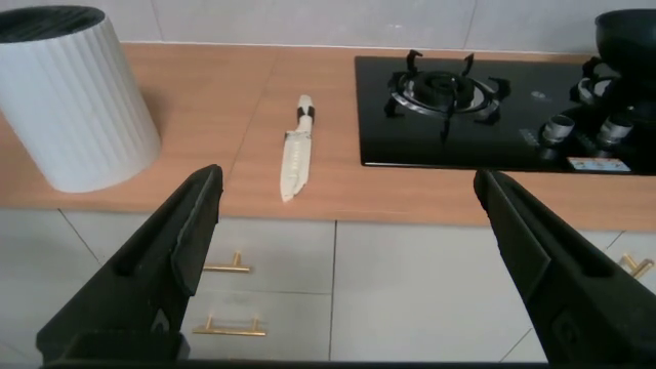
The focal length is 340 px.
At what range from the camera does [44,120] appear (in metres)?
0.393

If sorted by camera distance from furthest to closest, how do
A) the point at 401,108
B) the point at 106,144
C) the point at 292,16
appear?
the point at 292,16, the point at 401,108, the point at 106,144

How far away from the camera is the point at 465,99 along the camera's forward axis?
64.1 centimetres

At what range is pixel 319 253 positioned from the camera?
0.544 meters

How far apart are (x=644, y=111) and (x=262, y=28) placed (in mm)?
845

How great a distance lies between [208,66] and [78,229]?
418 millimetres

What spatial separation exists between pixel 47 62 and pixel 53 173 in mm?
166

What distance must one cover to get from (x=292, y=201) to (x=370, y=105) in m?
0.274

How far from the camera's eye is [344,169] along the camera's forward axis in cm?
49.4

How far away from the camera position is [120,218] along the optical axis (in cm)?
51.3

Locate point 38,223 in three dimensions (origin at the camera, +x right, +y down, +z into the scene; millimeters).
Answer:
(-457, 62, 527)

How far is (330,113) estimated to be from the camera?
23.81 inches

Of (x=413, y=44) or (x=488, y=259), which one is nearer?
(x=488, y=259)

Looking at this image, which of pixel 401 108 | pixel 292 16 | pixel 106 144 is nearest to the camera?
pixel 106 144

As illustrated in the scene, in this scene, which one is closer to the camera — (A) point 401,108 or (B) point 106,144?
(B) point 106,144

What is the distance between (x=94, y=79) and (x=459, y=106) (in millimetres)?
579

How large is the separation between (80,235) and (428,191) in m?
0.561

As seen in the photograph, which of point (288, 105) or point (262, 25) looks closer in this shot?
point (288, 105)

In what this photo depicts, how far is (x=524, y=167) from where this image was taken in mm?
510

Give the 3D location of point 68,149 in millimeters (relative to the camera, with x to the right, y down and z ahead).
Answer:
(-329, -46, 423)

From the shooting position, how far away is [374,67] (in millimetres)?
751

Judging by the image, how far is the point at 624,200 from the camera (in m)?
0.470

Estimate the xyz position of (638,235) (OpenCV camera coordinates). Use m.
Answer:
(0.432, 0.070, 0.457)
